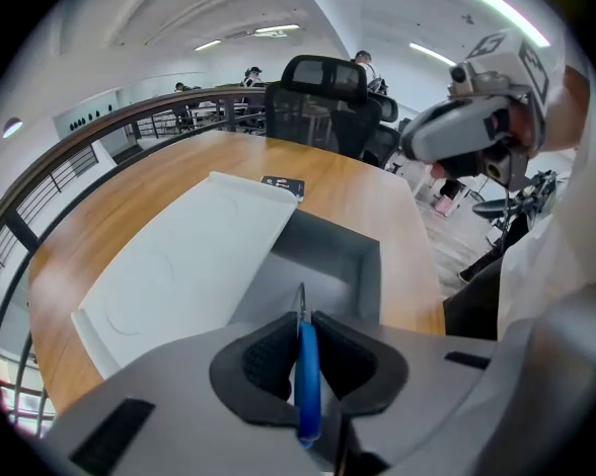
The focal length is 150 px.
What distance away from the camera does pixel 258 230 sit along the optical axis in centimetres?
15.6

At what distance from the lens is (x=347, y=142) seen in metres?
0.610

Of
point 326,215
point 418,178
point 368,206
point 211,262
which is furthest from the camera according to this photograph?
point 418,178

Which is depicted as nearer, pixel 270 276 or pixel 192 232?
pixel 192 232

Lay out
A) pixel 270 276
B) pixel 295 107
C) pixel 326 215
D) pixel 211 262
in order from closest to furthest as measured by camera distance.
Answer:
pixel 211 262 → pixel 270 276 → pixel 326 215 → pixel 295 107

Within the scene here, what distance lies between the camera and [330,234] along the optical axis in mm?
202

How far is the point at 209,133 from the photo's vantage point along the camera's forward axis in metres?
0.647

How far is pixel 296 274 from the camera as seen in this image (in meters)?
0.198

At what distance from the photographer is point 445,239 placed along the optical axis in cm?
157.7

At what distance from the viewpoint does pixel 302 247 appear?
222 millimetres

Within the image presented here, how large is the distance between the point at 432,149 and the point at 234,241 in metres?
0.191

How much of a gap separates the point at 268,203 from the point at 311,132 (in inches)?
24.39

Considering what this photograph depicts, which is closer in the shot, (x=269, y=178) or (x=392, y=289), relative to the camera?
(x=392, y=289)

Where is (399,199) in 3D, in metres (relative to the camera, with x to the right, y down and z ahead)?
(0.308, -0.121, 0.403)

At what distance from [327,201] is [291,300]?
236 mm

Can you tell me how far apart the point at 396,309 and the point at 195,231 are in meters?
0.272

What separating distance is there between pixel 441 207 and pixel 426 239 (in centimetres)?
279.1

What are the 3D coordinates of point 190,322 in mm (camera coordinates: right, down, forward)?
(-80, 62, 91)

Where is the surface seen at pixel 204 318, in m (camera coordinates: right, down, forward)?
(-0.070, 0.059, 0.096)

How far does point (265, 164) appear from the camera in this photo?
16.63 inches

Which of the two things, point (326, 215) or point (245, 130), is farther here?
point (245, 130)

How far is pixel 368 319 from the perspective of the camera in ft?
0.453

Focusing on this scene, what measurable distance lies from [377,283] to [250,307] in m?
0.146
